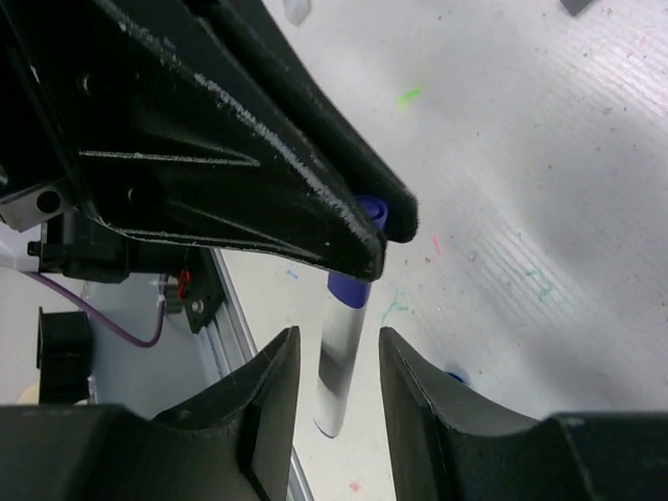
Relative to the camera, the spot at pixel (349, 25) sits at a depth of 0.30 m.
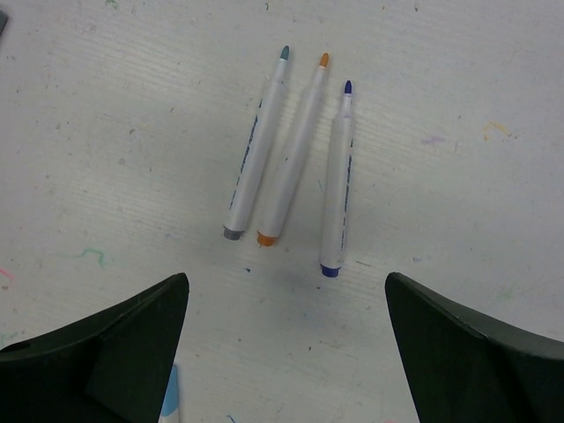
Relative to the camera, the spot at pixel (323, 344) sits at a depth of 0.22 m.
